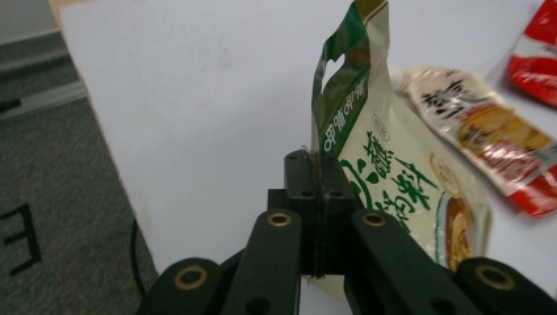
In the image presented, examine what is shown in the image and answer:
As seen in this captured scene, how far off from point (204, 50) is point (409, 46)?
221mm

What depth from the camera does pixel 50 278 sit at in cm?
74.7

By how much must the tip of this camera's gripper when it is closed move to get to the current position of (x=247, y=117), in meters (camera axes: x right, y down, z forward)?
(-0.036, -0.041, 0.126)

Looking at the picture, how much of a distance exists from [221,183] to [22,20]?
138.0 cm

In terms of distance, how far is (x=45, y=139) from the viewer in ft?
3.21

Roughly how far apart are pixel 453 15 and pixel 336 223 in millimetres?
399

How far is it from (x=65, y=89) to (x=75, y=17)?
999 mm

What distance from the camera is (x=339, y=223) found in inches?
3.19

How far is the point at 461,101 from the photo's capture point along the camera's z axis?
9.97 inches

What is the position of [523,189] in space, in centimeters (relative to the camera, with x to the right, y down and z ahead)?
(17.0, 2.2, 19.7)

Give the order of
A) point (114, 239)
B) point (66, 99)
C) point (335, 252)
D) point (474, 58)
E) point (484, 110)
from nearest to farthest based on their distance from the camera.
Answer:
point (335, 252) < point (484, 110) < point (474, 58) < point (114, 239) < point (66, 99)

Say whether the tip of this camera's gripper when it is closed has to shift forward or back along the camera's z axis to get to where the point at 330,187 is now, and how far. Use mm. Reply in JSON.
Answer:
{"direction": "back", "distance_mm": 27}

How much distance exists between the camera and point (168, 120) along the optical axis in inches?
9.17

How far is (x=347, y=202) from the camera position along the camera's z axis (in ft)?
0.27

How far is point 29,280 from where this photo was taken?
743mm

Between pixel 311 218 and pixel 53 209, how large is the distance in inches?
40.85

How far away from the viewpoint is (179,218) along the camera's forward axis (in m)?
0.19

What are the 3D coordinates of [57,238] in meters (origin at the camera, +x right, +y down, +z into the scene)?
(-0.631, 0.230, 0.804)

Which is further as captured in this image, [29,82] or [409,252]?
[29,82]

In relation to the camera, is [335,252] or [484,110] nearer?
[335,252]

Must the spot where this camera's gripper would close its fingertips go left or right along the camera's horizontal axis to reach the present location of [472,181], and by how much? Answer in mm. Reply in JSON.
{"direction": "right", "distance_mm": 135}

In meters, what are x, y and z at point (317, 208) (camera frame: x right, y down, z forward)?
(0.011, 0.015, 0.083)

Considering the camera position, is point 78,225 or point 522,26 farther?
point 78,225

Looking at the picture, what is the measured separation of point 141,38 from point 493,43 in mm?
390

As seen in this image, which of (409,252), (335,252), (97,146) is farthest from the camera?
(97,146)

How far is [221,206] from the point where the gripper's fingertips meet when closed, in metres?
0.10

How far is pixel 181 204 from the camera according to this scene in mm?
192
